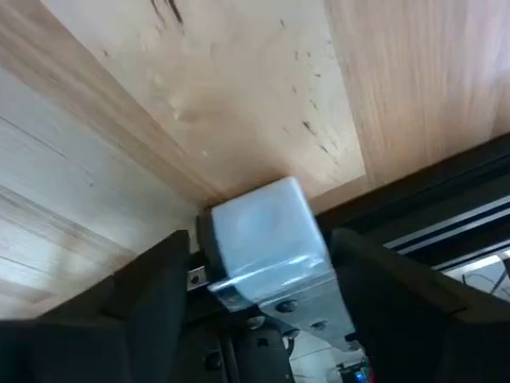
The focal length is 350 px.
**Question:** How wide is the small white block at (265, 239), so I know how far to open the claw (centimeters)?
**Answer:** It's about 2.7cm across.

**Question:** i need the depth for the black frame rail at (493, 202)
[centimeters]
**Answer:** Around 11.3cm.

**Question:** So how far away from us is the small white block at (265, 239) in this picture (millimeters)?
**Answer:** It's 94mm away.

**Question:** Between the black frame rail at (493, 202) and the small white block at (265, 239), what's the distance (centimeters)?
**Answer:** Around 8.0cm, point to point.

